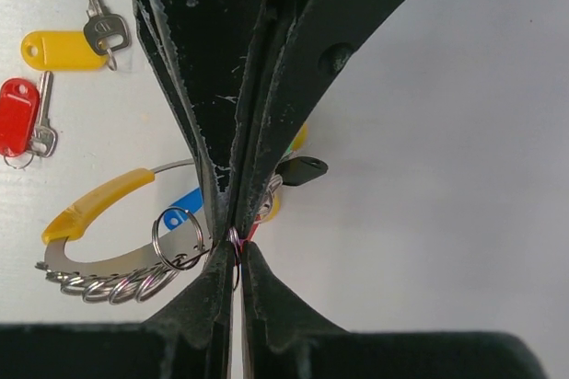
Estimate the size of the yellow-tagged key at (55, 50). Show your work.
Physical size ≈ 4.0 cm
Endpoints: (21, 51), (91, 50)
Size in pixels = sqrt((91 - 21)^2 + (51 - 50)^2) = 70 px
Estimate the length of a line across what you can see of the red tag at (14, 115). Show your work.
Physical size ≈ 4.8 cm
Endpoints: (5, 155), (24, 79)
Size in pixels = sqrt((24 - 5)^2 + (155 - 79)^2) = 78 px
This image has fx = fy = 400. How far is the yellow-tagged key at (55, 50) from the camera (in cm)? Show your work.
Depth = focal length * physical size / size in pixels = 400 * 4.0 / 70 = 22.9 cm
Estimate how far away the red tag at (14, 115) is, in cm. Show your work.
Depth = focal length * physical size / size in pixels = 400 * 4.8 / 78 = 24.6 cm
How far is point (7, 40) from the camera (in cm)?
23.0
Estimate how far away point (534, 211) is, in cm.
31.3
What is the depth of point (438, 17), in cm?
25.7
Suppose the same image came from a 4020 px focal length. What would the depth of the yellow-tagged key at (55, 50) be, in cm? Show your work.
Depth = focal length * physical size / size in pixels = 4020 * 4.0 / 70 = 229.7 cm
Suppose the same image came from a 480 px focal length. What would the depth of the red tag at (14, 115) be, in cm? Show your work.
Depth = focal length * physical size / size in pixels = 480 * 4.8 / 78 = 29.5 cm
